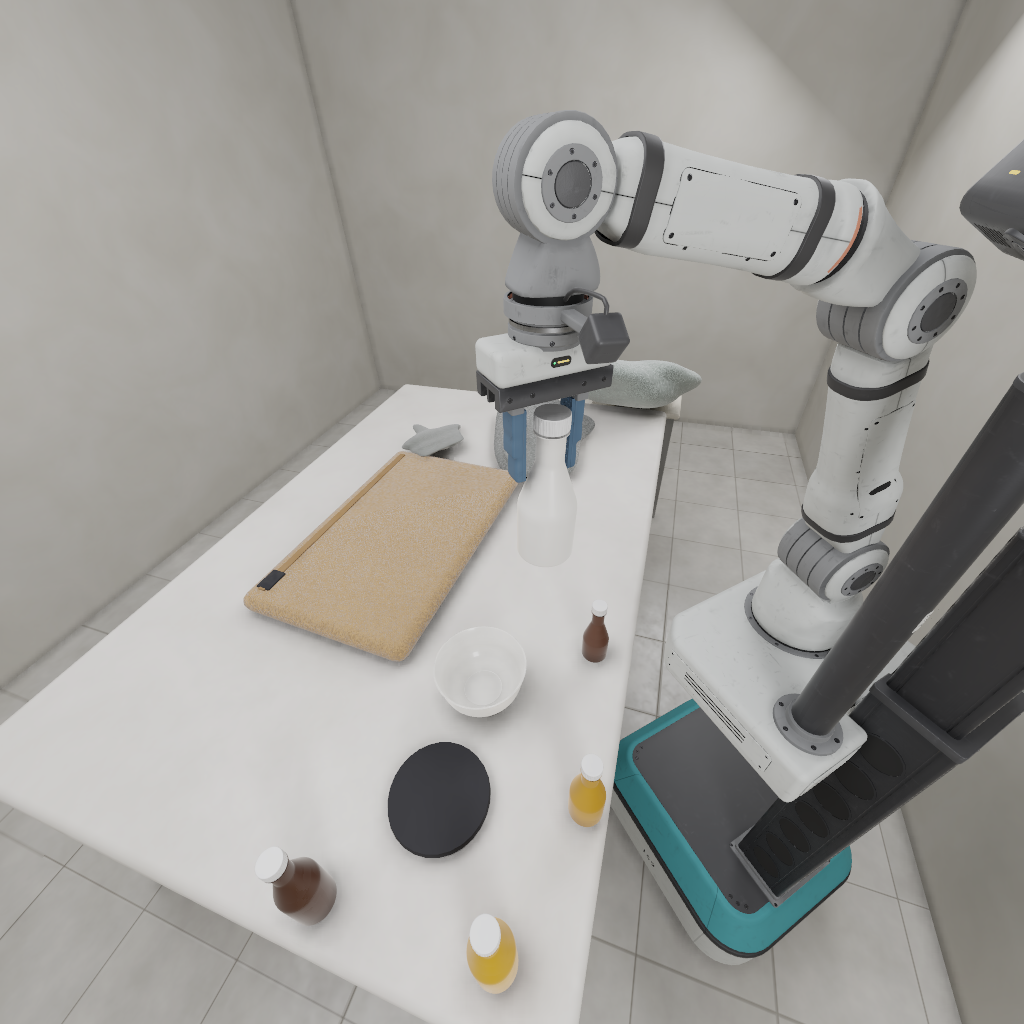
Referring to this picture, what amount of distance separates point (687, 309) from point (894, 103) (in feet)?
3.744

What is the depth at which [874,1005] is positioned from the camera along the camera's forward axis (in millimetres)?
1063

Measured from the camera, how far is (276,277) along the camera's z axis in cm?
269.2

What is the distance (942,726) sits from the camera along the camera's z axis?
58.0 centimetres

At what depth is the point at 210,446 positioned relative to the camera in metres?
2.472

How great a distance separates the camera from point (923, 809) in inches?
50.04

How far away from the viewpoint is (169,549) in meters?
2.351

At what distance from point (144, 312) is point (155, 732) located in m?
2.003

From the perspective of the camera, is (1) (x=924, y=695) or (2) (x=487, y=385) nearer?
(2) (x=487, y=385)

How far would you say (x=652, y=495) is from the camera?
142.5cm

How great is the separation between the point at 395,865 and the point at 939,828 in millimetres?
1421

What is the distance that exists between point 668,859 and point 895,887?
0.671 metres

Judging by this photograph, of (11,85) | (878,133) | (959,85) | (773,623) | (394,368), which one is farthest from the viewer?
(394,368)

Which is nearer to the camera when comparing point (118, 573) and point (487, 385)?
point (487, 385)

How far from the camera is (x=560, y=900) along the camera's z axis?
0.675 m

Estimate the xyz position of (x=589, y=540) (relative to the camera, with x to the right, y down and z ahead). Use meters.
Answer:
(0.215, 0.079, 1.272)

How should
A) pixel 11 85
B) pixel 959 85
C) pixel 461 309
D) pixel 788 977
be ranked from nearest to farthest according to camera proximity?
pixel 788 977 < pixel 11 85 < pixel 959 85 < pixel 461 309

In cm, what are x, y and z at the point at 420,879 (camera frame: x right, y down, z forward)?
(-14.0, 56.3, 70.1)

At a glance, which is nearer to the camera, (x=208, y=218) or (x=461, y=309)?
(x=208, y=218)

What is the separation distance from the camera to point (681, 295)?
2.749 meters

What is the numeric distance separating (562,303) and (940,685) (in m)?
0.658

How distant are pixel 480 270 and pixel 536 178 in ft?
10.140

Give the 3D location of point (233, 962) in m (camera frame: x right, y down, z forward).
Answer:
(-0.708, 1.145, 1.163)
